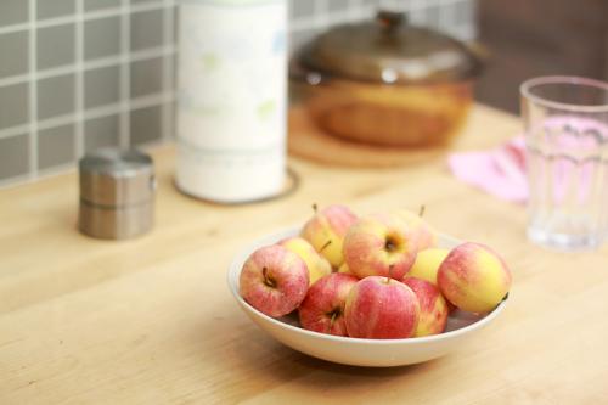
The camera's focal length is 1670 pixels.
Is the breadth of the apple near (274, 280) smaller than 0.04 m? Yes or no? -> No
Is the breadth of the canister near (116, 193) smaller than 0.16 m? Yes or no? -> Yes
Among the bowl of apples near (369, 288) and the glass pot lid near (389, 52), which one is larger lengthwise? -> bowl of apples
